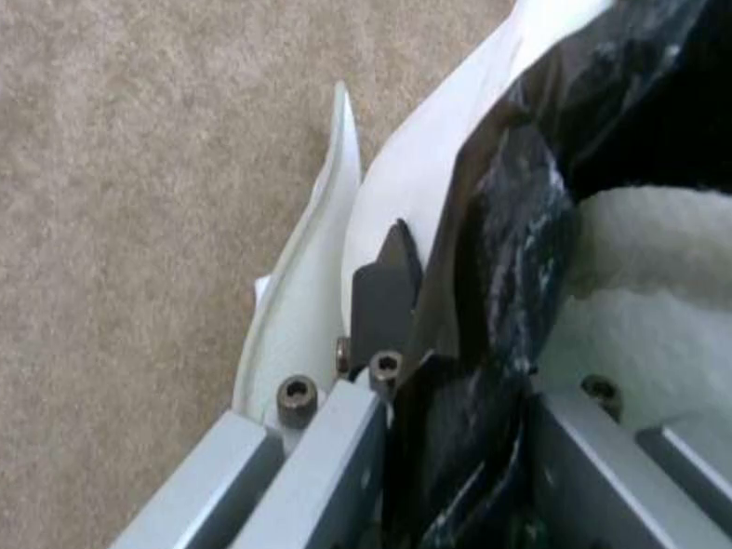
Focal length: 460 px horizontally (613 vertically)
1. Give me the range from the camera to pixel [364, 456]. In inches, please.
3.3 in
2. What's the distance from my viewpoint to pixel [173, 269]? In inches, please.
13.6 in
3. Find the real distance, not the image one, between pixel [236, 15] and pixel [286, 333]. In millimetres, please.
309 mm
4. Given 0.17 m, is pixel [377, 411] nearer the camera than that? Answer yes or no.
Yes
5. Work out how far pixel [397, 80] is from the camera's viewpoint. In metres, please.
0.511 m
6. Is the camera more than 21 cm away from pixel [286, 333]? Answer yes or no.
Yes
